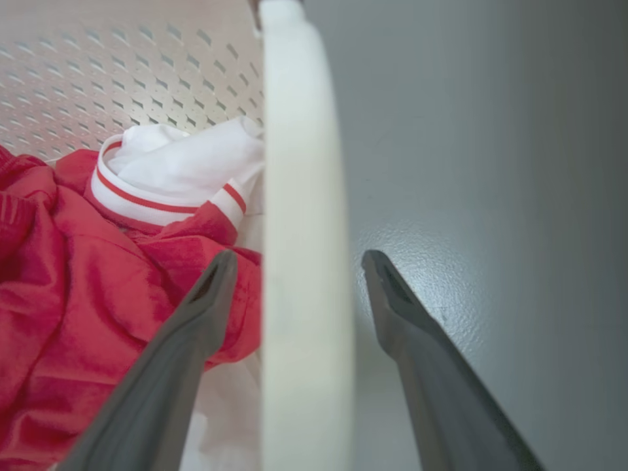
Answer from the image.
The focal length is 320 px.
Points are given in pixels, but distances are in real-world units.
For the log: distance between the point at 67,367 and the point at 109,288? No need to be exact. That's roughly 4cm.
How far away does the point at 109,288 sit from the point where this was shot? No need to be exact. That's 15cm.
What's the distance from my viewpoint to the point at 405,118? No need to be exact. Estimated at 29cm.
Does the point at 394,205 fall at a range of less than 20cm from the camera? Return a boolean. False
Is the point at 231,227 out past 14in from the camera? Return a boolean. False
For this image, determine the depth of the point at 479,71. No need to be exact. Estimated at 28cm.
